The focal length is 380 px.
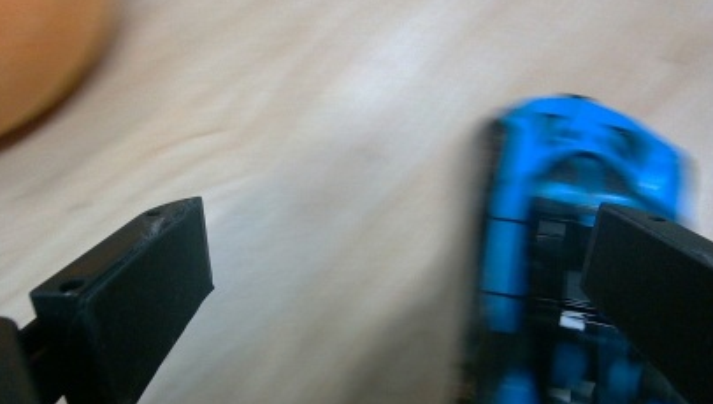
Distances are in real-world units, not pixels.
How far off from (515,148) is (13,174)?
20.3 centimetres

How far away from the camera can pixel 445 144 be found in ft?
0.54

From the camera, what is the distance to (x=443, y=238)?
0.15 m

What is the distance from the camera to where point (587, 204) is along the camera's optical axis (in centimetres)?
12.3

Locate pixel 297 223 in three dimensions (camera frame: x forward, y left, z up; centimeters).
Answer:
(15.1, 2.3, -0.9)

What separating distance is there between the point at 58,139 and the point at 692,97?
0.28m

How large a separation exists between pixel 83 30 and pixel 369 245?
0.569 ft

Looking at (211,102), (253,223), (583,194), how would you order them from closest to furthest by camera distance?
(583,194)
(253,223)
(211,102)

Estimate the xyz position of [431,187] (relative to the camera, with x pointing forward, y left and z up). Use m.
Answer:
(0.156, -0.031, 0.006)

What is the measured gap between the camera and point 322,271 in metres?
0.14

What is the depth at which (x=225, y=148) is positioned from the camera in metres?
0.16

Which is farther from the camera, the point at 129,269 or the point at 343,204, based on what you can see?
the point at 343,204

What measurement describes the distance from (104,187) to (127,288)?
11.6 cm

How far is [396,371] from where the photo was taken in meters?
0.13

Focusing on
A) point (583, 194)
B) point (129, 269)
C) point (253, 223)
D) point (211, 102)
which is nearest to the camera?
point (129, 269)

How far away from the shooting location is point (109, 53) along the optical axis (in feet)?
0.60

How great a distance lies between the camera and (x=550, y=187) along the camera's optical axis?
0.13 metres

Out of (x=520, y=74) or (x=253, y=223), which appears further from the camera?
(x=520, y=74)

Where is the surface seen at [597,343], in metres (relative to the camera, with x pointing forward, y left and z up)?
(0.105, -0.067, -0.039)

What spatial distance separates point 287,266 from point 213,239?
0.03 meters

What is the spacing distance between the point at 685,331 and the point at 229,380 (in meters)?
0.13

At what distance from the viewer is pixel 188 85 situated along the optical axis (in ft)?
0.57

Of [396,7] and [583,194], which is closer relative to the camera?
[583,194]
